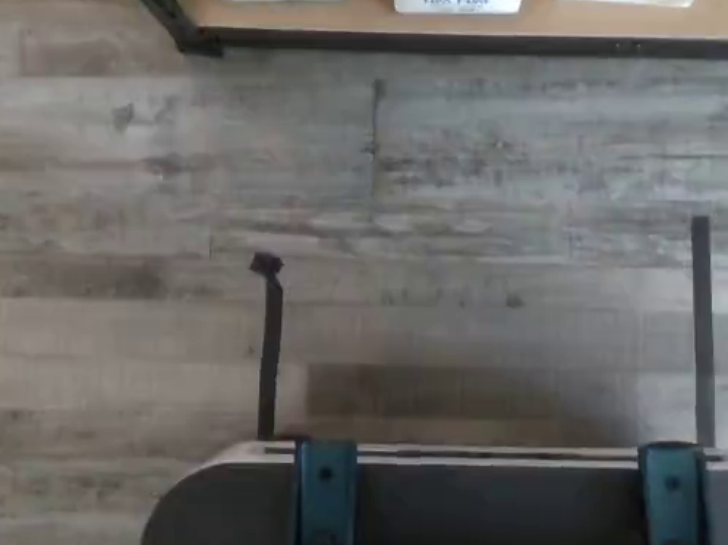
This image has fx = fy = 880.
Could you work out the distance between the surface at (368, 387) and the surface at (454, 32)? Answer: 0.384 m
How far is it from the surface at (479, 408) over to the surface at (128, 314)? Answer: ~0.399 m
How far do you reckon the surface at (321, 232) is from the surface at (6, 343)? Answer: Roughly 0.370 m.
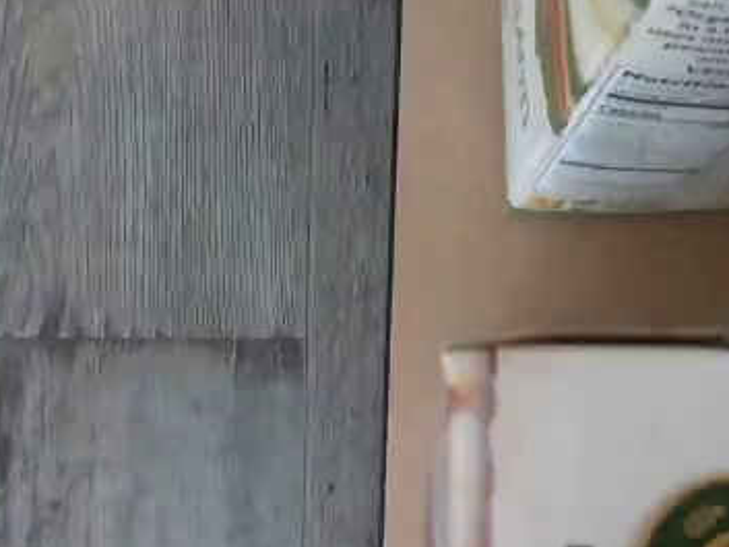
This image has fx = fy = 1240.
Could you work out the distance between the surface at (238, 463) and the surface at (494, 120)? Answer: 0.141 m
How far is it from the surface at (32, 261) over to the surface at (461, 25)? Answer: ~0.164 m
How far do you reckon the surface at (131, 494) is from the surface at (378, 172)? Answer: Roughly 0.128 m.
